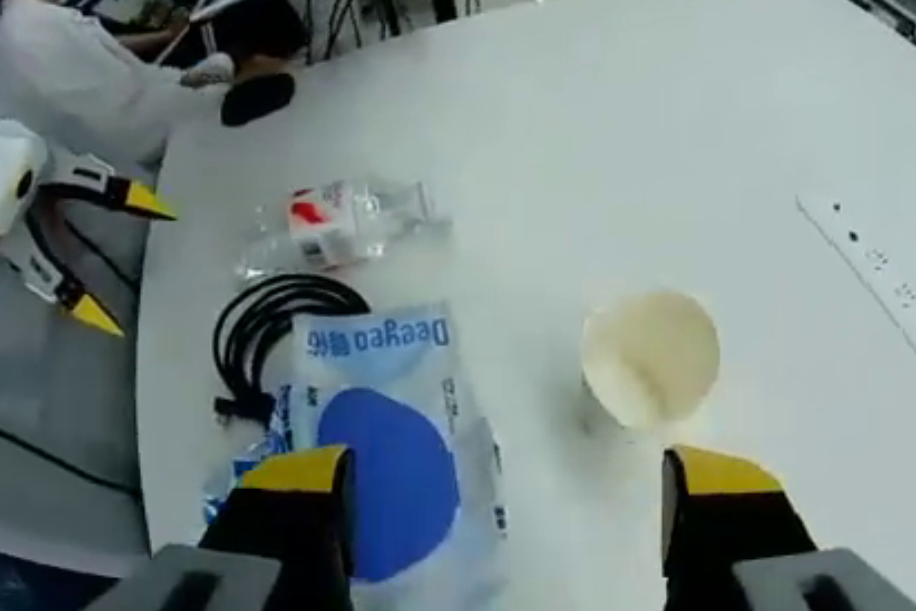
Input: width of the bottle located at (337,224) more than 8 cm? Return a boolean.
Output: False
Input: In terms of the image's left and right, which way does the paper cup go to reach the bottle?
Output: Left.
Input: Give the horizontal direction the white power strip has to move in to be centred in the image.
Output: Left.
Input: to bring the white power strip to the paper cup, closer to camera or farther from camera?
Output: Closer.
Input: The paper cup remains still. In the picture, must the bottle travel down or up to get to it?
Output: Down.
Input: Looking at the picture, is the white power strip down or up from the paper cup? Just say which.
Output: Up.
